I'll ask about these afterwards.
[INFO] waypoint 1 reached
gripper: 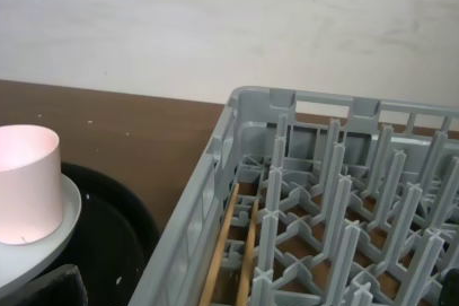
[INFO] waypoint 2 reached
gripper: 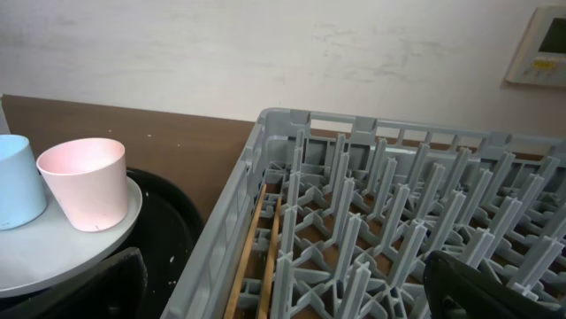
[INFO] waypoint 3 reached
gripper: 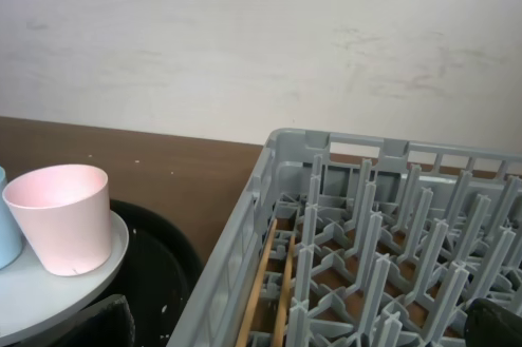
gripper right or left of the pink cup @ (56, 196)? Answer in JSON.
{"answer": "right"}

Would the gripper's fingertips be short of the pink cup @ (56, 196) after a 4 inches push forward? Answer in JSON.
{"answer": true}

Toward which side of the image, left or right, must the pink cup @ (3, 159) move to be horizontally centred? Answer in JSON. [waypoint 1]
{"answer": "right"}

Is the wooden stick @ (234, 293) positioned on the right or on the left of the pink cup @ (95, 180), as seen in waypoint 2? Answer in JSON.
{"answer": "right"}

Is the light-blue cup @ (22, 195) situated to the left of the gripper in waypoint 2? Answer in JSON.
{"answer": true}

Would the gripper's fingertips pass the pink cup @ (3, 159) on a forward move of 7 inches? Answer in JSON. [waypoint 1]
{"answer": false}

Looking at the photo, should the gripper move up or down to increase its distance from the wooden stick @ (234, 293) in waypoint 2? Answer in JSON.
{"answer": "up"}

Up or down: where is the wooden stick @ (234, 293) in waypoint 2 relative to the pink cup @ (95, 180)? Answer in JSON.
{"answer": "down"}

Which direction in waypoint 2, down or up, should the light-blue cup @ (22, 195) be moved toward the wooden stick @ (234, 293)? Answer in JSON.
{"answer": "down"}

